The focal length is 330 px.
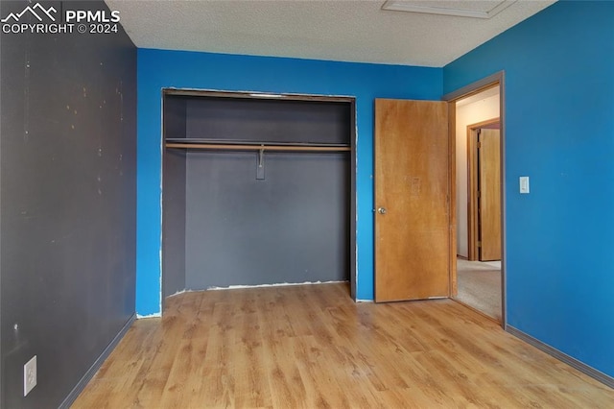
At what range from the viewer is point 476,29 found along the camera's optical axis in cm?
262

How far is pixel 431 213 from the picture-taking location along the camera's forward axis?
3.32 meters

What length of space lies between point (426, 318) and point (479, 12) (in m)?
2.46

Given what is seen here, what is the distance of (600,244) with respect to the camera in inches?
76.5

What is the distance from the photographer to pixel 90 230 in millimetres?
1950

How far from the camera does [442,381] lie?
6.24ft

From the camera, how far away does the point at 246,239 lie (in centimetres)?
379

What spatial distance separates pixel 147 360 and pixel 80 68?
6.03ft

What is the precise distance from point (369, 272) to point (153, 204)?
2.18 metres

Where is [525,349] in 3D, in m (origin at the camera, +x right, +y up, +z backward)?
(1.54, -1.03, -2.30)

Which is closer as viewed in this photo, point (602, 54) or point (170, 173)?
point (602, 54)

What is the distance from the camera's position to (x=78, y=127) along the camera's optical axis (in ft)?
5.92

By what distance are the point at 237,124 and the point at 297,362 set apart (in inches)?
104

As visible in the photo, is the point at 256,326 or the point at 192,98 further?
the point at 192,98

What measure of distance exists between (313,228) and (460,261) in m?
2.77

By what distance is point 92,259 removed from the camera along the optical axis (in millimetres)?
1971

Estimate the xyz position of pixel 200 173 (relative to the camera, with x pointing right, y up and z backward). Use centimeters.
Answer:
(-121, 35, -368)

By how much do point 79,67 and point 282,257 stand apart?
2676 mm

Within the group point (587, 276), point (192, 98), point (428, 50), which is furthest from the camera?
point (192, 98)

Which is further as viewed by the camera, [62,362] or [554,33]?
[554,33]

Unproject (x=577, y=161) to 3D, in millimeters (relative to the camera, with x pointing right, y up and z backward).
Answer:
(1720, 272, -2076)

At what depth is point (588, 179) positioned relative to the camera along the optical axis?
6.57ft

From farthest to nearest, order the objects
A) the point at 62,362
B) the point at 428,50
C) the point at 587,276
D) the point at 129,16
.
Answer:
1. the point at 428,50
2. the point at 129,16
3. the point at 587,276
4. the point at 62,362
